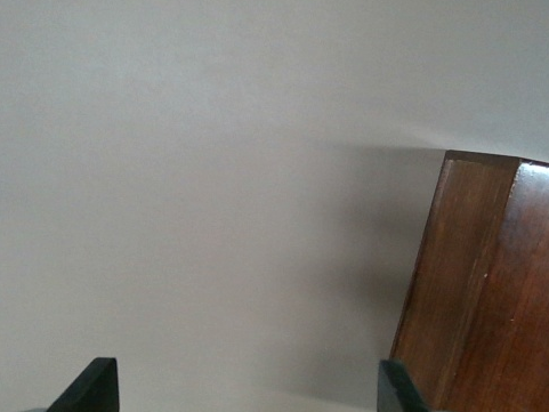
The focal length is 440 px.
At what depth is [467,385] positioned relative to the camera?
0.44 m

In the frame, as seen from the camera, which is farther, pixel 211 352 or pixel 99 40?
pixel 211 352

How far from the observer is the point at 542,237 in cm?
41.2

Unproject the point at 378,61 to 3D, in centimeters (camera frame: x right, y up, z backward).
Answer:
(14.1, 19.6, -60.3)

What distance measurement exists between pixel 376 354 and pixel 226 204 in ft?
1.05

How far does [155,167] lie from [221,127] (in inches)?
4.49

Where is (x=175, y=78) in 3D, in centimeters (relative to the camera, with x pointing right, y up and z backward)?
(-14.0, 17.9, -62.5)

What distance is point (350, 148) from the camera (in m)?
0.62

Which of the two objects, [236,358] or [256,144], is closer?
[256,144]

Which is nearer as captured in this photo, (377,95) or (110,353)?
(377,95)

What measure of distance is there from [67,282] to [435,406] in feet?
1.80

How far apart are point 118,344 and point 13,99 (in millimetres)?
400

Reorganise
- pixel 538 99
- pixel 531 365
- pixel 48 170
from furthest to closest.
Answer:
1. pixel 48 170
2. pixel 538 99
3. pixel 531 365

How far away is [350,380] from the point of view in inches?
26.65

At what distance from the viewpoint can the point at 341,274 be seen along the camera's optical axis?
25.66 inches

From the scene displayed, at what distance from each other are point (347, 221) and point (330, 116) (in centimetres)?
15.1

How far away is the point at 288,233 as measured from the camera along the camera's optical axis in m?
0.65

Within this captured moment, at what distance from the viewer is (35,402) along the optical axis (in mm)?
720

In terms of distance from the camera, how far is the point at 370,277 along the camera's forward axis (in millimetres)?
650

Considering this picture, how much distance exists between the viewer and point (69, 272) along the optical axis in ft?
2.23

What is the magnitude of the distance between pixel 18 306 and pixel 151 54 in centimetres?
44.6

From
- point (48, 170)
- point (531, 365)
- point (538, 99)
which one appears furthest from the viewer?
point (48, 170)

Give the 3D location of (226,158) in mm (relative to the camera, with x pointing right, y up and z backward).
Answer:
(-69, 68, -637)
